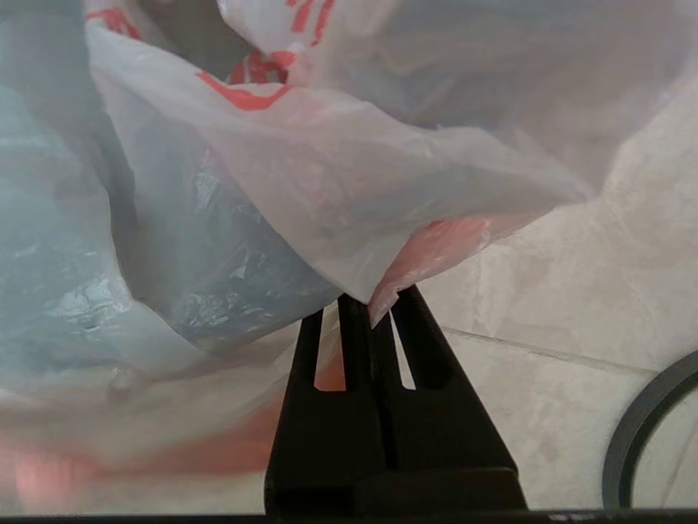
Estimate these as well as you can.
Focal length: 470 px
What's the distance to the spot at pixel column 534, row 327 from the camera position? Report lengths in mm. A rough figure will do. Answer in JSON.
=> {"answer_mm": 379}
Say the depth of the spot at pixel column 518, row 369. Report lengths in mm. A rough figure will do. Answer in JSON.
=> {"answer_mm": 386}
how far away is the spot at pixel column 648, row 272 from the spot at pixel column 462, row 287
Report lengths in mm. A rough figure will do. Answer in JSON.
=> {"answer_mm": 147}
If you measured straight from the spot at pixel column 518, row 369 to the spot at pixel column 561, row 351 with a ruler, what would you get? Report lengths in mm. A rough figure will do. Answer in JSON.
=> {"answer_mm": 38}
What is the distance between the camera and the spot at pixel column 648, row 272? Report lengths in mm. A rough figure will do. Answer in JSON.
=> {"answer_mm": 376}
What is the distance between the camera and the spot at pixel column 462, row 287? Report lengths in mm. A rough figure will do. Answer in JSON.
=> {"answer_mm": 367}
How far is the spot at pixel column 622, row 451 from me, looking through this camera? Report lengths in mm. A rough figure will do. Answer in JSON.
=> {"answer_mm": 395}
